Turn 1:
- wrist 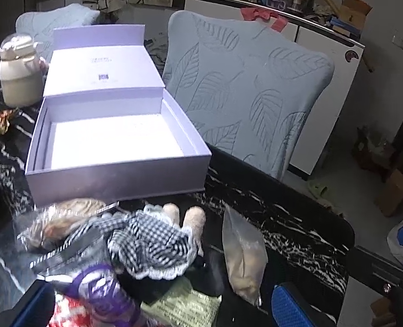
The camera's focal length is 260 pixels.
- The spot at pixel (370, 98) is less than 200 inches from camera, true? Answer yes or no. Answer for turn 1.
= Yes.
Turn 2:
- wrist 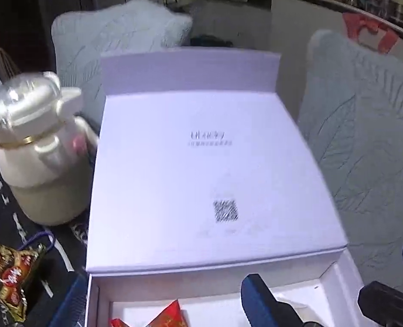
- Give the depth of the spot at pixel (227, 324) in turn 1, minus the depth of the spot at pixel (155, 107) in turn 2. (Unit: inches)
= -3.3
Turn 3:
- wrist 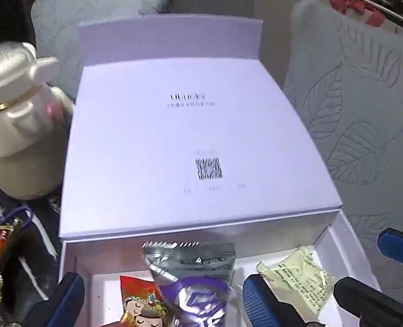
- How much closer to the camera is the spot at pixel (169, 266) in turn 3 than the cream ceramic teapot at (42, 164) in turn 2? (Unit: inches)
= 2.1
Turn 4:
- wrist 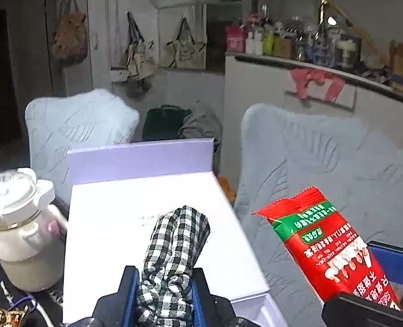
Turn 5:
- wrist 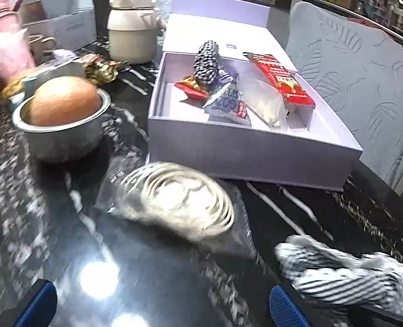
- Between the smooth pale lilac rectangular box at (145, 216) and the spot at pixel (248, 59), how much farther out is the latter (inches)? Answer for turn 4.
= 44.7
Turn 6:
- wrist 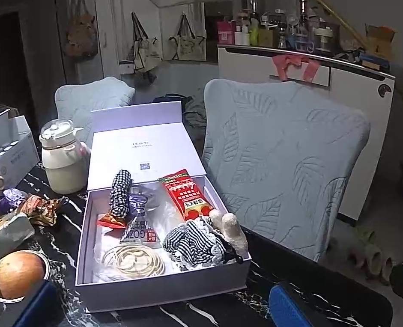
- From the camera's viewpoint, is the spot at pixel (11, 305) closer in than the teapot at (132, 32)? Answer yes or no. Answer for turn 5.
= Yes.
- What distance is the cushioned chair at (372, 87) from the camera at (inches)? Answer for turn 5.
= 19.9
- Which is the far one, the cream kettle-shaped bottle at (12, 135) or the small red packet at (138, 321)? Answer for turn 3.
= cream kettle-shaped bottle
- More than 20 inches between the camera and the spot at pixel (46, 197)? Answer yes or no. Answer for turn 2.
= No.
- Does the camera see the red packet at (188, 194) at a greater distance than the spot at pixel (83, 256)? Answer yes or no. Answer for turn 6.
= Yes.
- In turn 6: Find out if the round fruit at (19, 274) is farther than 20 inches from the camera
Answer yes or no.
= No.
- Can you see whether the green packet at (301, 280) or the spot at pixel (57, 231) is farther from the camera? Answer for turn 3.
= spot at pixel (57, 231)
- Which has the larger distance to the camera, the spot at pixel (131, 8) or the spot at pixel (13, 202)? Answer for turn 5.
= spot at pixel (131, 8)
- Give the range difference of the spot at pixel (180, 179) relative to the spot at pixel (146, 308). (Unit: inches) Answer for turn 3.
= 1.7
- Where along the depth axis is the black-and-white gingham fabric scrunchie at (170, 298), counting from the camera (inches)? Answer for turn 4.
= 3.6
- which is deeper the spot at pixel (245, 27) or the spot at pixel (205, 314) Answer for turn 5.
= spot at pixel (245, 27)
